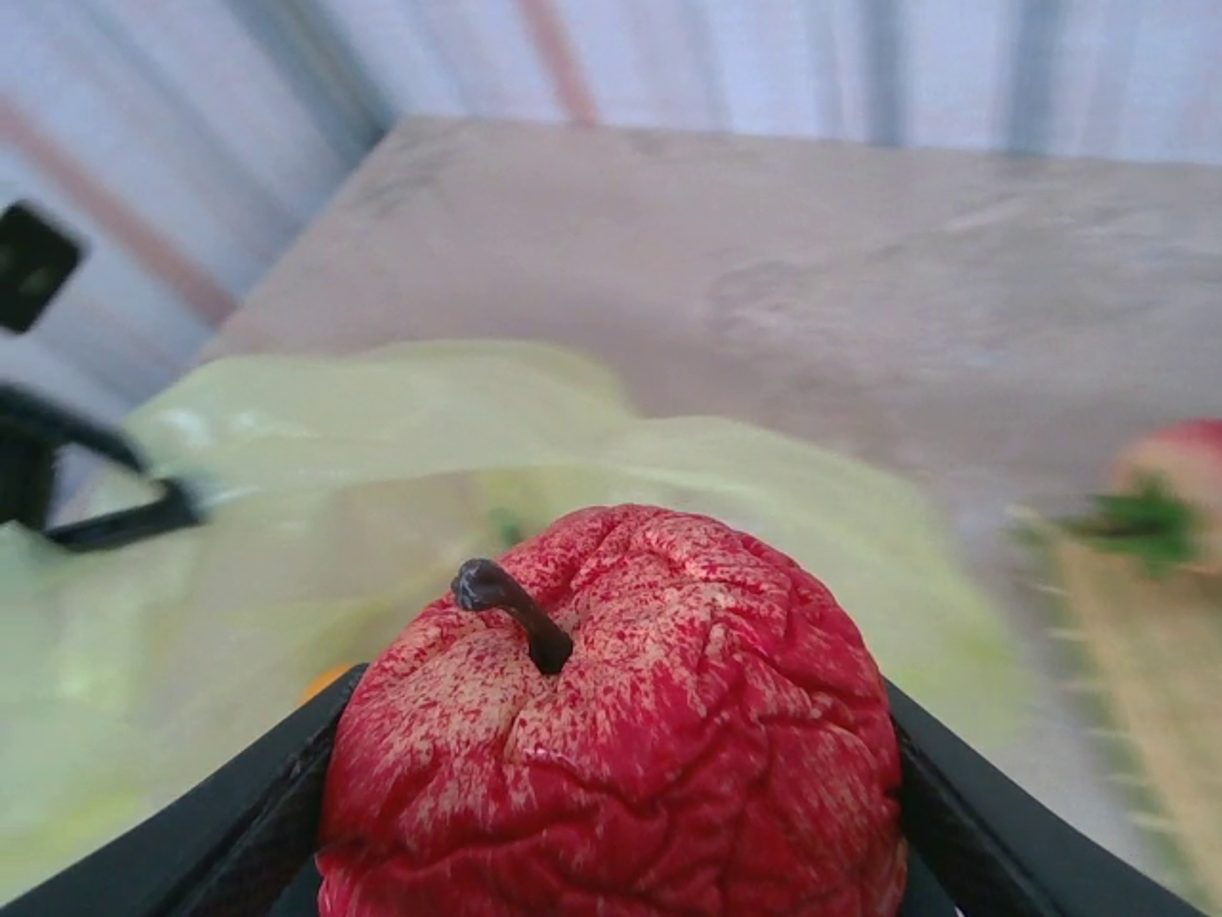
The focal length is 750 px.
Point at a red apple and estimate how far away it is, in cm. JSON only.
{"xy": [611, 726], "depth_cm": 6.7}
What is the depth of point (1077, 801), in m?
0.287
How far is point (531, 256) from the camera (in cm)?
58.4
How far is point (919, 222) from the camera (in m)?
0.464
